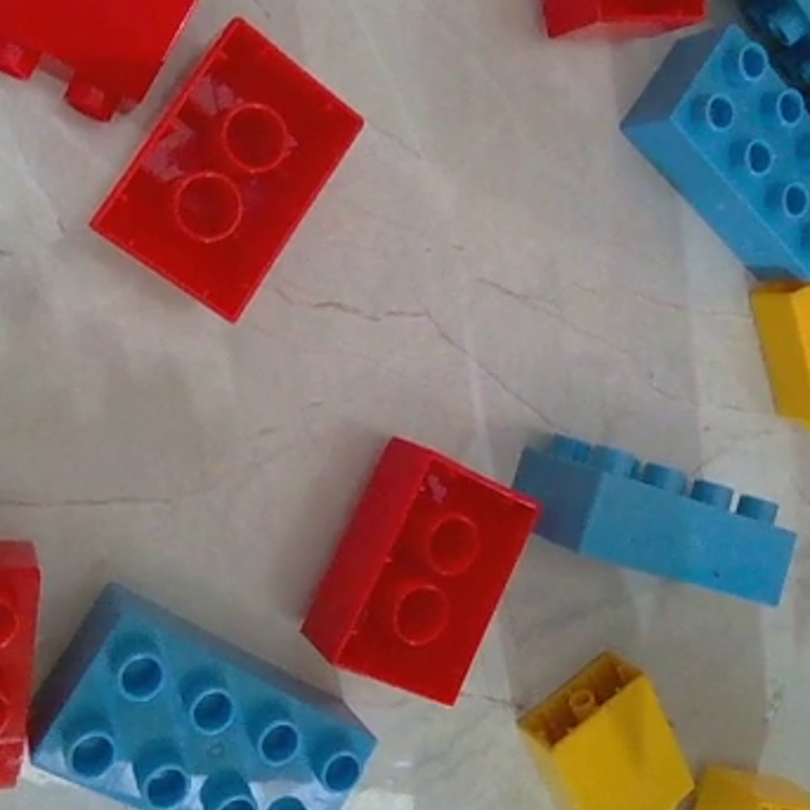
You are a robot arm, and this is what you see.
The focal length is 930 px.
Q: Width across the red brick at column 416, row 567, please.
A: 3.7 cm.
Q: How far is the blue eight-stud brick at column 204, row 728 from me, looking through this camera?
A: 17.5 cm.
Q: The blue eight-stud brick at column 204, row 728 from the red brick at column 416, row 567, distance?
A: 5.3 cm.
